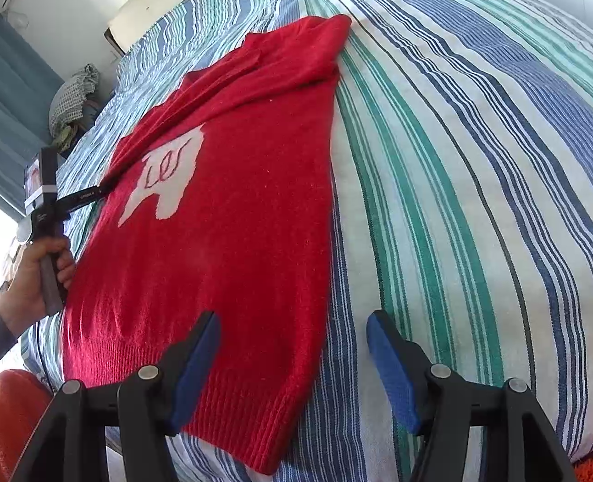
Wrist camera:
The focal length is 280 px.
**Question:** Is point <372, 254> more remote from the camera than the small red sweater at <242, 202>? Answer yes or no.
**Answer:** No.

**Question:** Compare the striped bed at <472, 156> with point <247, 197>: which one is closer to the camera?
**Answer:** The striped bed at <472, 156>.

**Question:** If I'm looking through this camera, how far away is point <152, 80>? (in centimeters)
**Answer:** 80.9 cm.

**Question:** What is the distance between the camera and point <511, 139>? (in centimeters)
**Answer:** 11.9 cm.

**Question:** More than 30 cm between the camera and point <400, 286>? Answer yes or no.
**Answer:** No.

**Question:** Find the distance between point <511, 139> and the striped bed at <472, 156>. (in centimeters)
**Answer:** 3.0 cm.

